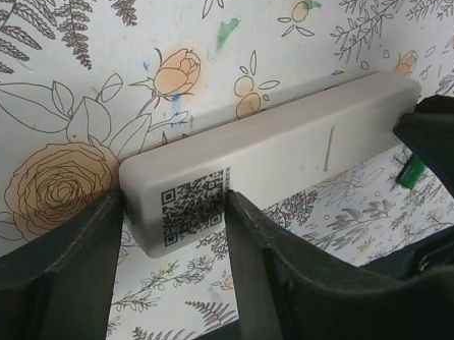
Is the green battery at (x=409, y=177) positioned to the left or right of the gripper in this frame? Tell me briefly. The green battery at (x=409, y=177)? right.
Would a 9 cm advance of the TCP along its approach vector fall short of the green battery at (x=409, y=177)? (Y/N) N.
